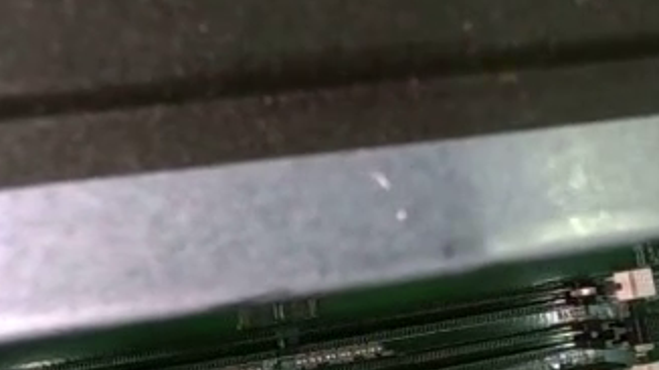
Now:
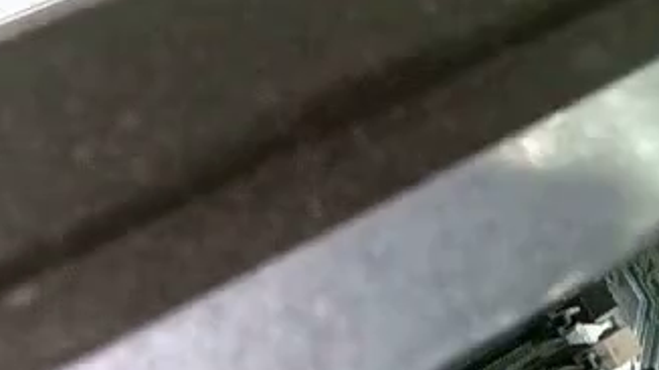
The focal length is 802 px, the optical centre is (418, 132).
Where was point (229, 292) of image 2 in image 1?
[626, 132]
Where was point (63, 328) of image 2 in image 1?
[525, 115]
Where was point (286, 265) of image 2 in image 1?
out of view
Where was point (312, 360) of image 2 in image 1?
out of view
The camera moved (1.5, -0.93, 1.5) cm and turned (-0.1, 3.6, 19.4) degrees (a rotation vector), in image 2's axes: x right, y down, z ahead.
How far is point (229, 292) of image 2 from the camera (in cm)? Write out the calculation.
Match in image 1: (626, 132)
Lens distortion: small
With the camera's turn undone = (626, 132) rotated by (0.1, -3.6, -19.4) degrees = (562, 71)
Shift in x = 562 − 229 = 333 px
Pixels from centre = 562 − 418 = 144 px
Depth = (focal length × move right − pixels from centre × move ahead) ÷ shift = (802 × 1.5 − 144 × 1.5) ÷ 333 = (1203 − 216) ÷ 333 = 987 ÷ 333 = 3.0 cm
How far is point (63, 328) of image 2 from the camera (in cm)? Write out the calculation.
Match in image 1: (525, 115)
Lens distortion: small
With the camera's turn undone = (525, 115) rotated by (0.1, -3.6, -19.4) degrees = (463, 88)
Shift in x = 463 − 63 = 400 px
Pixels from centre = 463 − 418 = 45 px
Depth = (focal length × move right − pixels from centre × move ahead) ÷ shift = (802 × 1.5 − 45 × 1.5) ÷ 400 = (1203 − 67.5) ÷ 400 = 1135.5 ÷ 400 = 2.8 cm
